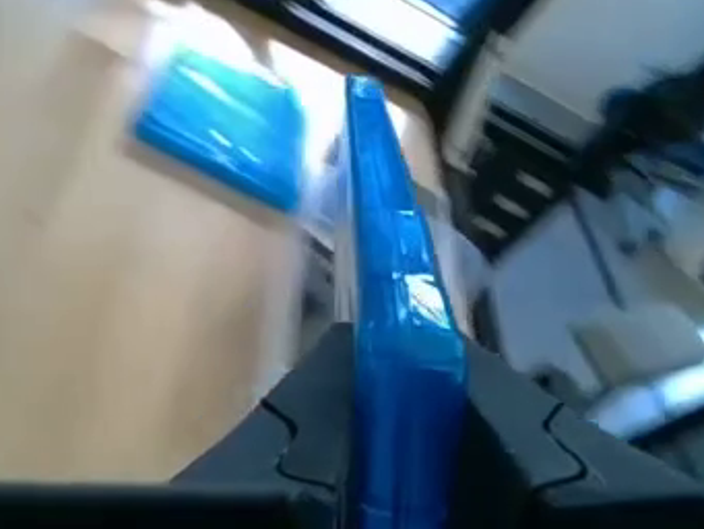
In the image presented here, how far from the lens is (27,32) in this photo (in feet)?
1.57

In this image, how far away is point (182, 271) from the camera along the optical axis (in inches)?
16.67

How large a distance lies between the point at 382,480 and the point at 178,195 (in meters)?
0.41

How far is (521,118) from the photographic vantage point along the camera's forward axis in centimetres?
85.6

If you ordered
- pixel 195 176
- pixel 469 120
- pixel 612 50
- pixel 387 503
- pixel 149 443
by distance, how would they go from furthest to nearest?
1. pixel 612 50
2. pixel 469 120
3. pixel 195 176
4. pixel 149 443
5. pixel 387 503

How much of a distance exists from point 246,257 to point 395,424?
0.40 m

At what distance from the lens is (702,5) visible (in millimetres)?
3185

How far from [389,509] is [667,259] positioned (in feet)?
11.58

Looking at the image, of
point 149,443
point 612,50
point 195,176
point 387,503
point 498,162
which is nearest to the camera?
point 387,503

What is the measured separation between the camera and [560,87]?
136.26 inches

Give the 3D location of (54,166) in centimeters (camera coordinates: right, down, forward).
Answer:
(-19.1, -6.3, 41.4)

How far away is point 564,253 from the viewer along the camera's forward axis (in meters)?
2.77

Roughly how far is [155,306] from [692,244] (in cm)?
324.5

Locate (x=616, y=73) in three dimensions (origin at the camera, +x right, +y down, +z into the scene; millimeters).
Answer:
(1323, -964, 3410)

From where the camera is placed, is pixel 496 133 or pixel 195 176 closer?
pixel 195 176

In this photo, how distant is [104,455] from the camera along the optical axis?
32.1cm

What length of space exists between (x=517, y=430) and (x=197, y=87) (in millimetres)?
519

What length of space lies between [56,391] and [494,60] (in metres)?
0.58

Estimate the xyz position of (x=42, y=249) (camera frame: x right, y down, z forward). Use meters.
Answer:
(-0.177, -0.009, 0.371)

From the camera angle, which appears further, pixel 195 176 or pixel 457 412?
pixel 195 176

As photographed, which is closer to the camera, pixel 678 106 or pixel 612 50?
pixel 678 106

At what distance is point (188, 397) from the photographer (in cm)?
36.9

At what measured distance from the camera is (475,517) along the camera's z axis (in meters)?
0.08
